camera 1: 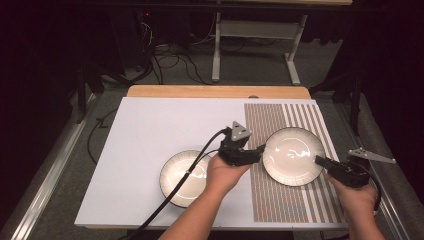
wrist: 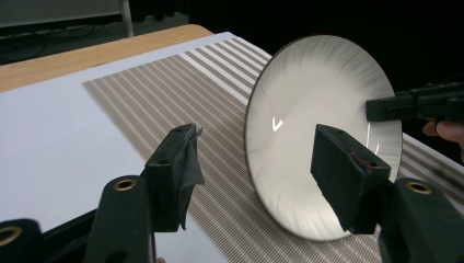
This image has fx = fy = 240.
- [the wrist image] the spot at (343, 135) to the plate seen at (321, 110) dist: 6.3 in
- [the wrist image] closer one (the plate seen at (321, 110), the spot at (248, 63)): the plate seen at (321, 110)
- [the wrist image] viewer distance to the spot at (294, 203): 8.2 in
